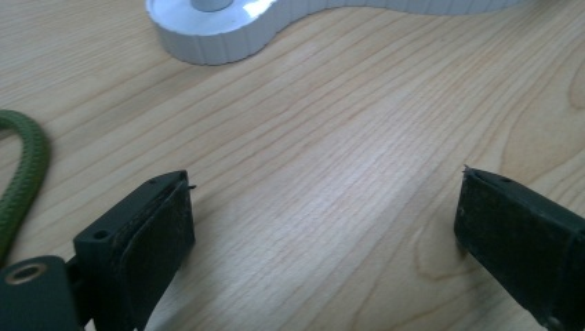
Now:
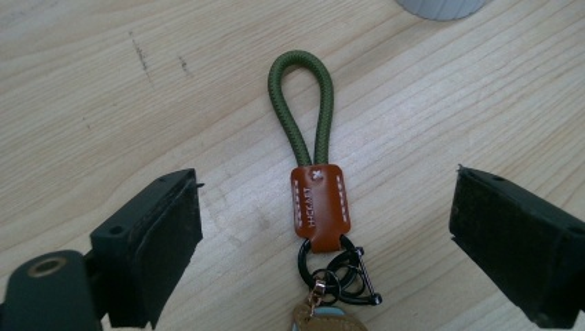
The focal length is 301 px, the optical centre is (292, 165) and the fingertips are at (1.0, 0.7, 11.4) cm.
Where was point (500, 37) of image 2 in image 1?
[282, 78]
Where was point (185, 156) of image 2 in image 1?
out of view
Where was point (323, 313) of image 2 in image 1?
out of view
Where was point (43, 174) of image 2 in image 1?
out of view
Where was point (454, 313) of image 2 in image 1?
out of view
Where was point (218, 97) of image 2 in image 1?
out of view
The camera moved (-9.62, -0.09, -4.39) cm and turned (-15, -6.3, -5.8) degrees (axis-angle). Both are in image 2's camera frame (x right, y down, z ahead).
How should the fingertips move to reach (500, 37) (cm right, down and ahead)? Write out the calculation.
Match in image 1: (282, 78)
Lens distortion: small
Without the rotation = (282, 78) rotated by (15, 6.3, 5.8) degrees = (330, -16)
Shift in x = 330 - 500 = -170 px
Pixels from centre = 330 - 292 = 38 px
Depth = (focal length · move right - pixels from centre · move ahead) / shift = (301 · (-9.62) - 38 · (-4.39)) / (-170) = (-2895.62 - (-166.82)) / (-170) = -2728.8 / (-170) = 16.1 cm
Right of the camera = (x - centre x) · depth / focal length = (500 - 292) · 16.1 / 301 = 11.1 cm
Down from the camera = (y - centre y) · depth / focal length = (37 - 165) · 16.1 / 301 = -6.8 cm
Offset = (right, down, depth) - fingertips = (11.1, -6.8, 16.1) - (1.0, 0.7, 11.4) = (10.1, -7.5, 4.7) cm
Between the fingers? no
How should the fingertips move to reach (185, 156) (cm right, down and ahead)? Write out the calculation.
Match in image 1: out of view, so can't triangulate
Depth by eye ≈ 15.6 cm
Right of the camera = (x - centre x) · depth / focal length = (185 - 292) · 15.6 / 301 = -5.5 cm
Down from the camera = (y - centre y) · depth / focal length = (156 - 165) · 15.6 / 301 = -0.5 cm
Offset = (right, down, depth) - fingertips = (-5.5, -0.5, 15.6) - (1.0, 0.7, 11.4) = (-6.5, -1.2, 4.2) cm
Between the fingers? no
